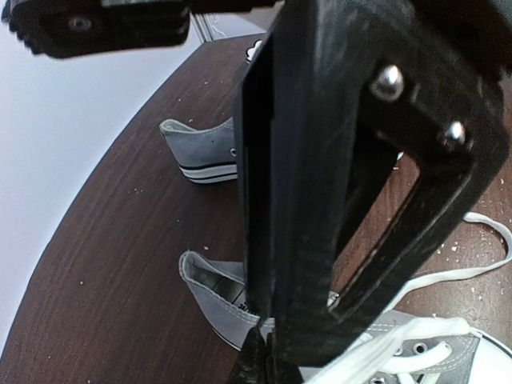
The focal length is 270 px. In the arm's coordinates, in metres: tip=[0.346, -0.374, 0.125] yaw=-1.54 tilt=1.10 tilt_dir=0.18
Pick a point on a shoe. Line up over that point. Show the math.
Shoe: pixel (205, 154)
Spot straight below the gripper: (306, 356)
Gap right in the picture ≈ -0.082 m
Gap up in the picture ≈ 0.186 m
Picture right, in the arm's axes = (cos(yaw), sin(yaw)) = (cos(-1.54), sin(-1.54)) = (0.031, -1.000)
Picture up, in the arm's axes = (-sin(yaw), cos(yaw)) = (1.000, 0.031)
Move = gap right × picture right + gap up × picture up = -0.082 × (0.031, -1.000) + 0.186 × (1.000, 0.031) = (0.183, 0.088) m
Target = tip + move = (0.346, -0.374) + (0.183, 0.088) = (0.529, -0.286) m
Distance to move = √(0.183² + 0.088²) = 0.203 m
Already lined up (within 0.02 m)? 0.203 ≥ 0.02, so no
